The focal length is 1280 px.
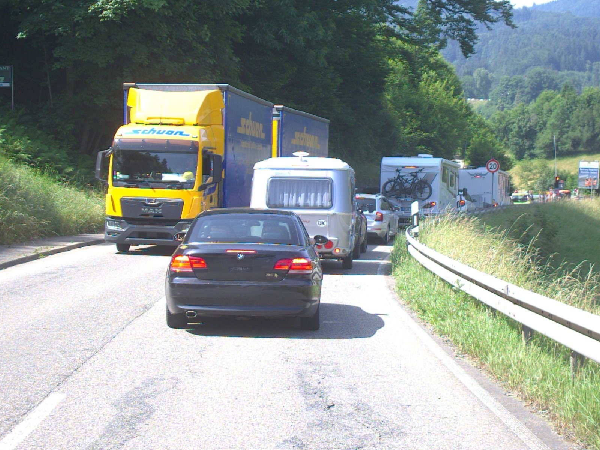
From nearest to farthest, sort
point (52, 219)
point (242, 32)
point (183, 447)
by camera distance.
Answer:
1. point (183, 447)
2. point (52, 219)
3. point (242, 32)

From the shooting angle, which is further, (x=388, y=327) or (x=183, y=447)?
(x=388, y=327)

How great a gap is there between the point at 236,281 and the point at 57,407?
4697 mm

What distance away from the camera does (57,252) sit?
2832cm

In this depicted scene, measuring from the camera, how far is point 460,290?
16.9m

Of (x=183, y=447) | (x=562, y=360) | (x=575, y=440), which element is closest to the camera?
(x=183, y=447)

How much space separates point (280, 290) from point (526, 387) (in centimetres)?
400

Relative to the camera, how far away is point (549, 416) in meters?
9.15

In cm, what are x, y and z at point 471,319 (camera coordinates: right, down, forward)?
(182, 100, 1370)

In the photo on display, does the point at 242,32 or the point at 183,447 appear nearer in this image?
the point at 183,447

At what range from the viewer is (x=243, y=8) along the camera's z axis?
4601 cm

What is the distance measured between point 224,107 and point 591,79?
25663 mm

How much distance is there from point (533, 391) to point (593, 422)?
1.93m

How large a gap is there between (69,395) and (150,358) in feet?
7.46

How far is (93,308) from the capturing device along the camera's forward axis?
1683cm

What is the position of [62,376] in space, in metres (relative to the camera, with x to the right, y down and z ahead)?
(-1.97, 1.25, 10.66)

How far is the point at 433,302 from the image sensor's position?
16862 mm

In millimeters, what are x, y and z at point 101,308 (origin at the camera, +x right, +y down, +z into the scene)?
(-2607, 1086, 16855)

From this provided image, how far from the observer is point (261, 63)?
2033 inches

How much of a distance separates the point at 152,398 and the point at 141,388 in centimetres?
42

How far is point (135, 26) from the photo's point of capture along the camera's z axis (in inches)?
1812

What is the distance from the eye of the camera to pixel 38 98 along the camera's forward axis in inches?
1949

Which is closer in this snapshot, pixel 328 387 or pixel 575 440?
pixel 575 440
